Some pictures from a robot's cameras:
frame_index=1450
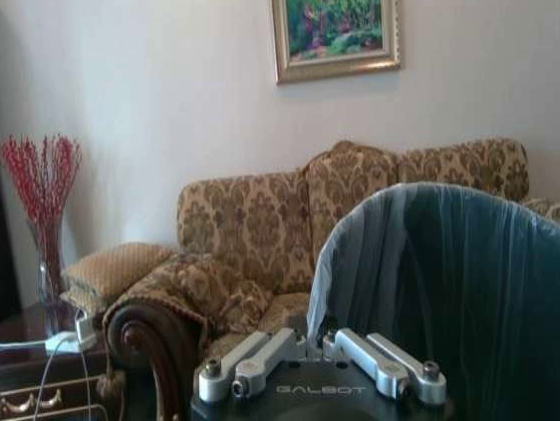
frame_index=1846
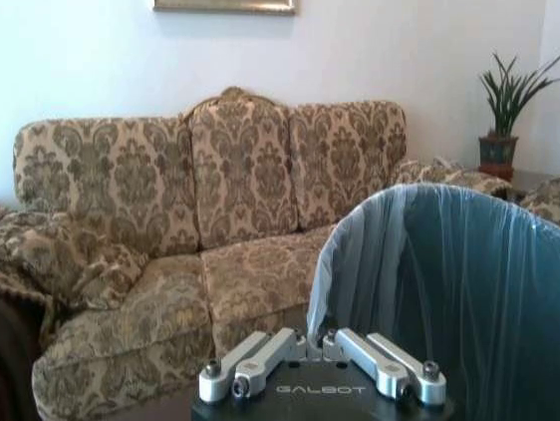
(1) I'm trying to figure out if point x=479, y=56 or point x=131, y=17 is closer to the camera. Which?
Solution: Point x=131, y=17
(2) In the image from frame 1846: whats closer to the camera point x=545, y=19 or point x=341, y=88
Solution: Point x=341, y=88
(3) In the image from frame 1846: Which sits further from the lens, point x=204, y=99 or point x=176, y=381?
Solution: Point x=204, y=99
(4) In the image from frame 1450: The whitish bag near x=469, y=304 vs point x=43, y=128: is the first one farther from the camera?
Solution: No
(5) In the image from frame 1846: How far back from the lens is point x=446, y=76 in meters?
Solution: Roughly 2.37 m
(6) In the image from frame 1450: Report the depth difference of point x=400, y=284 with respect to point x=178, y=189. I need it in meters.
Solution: Roughly -1.87 m
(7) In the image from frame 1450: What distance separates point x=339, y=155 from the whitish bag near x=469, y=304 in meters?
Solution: Roughly 1.70 m
